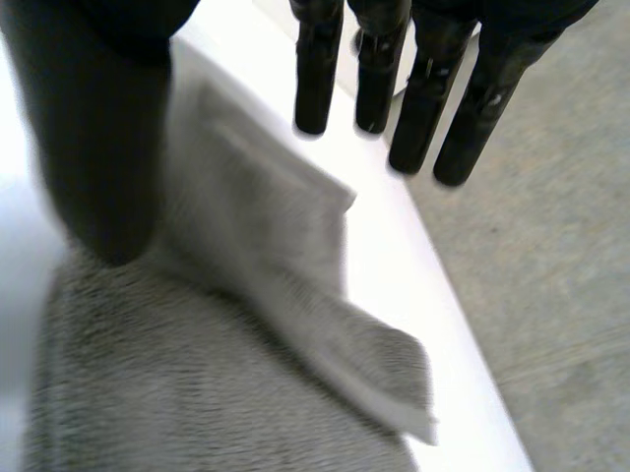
1. Which is closer: pixel [550, 401], pixel [455, 234]?
pixel [550, 401]
2. What distance separates pixel [610, 235] from the camera?
20.5 in
3. Let me know the depth of pixel [416, 271].
22.3 in
4. Kindly provide the distance between pixel [405, 294] and pixel [550, 401].
9.7 in
5. Depth-wise, pixel [405, 294] or pixel [508, 285]: which comes first?
pixel [405, 294]
6. What depth does the camera see pixel [543, 179] at?
23.3 in
